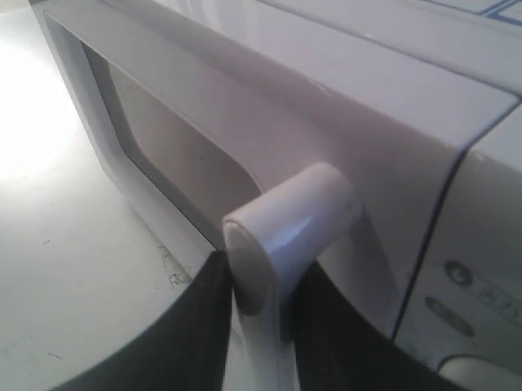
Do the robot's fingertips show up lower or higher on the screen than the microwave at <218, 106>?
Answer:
The robot's fingertips are lower in the image.
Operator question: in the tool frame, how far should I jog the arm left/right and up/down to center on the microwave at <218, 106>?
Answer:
The gripper should go 1.4 cm left and 4.6 cm up.
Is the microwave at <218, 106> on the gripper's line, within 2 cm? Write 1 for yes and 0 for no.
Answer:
0
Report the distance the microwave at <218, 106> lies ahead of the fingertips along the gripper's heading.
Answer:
Around 4.5 cm forward.
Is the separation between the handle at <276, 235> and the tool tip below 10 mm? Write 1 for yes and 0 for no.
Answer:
0
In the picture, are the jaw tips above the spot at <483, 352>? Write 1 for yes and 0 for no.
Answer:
1.
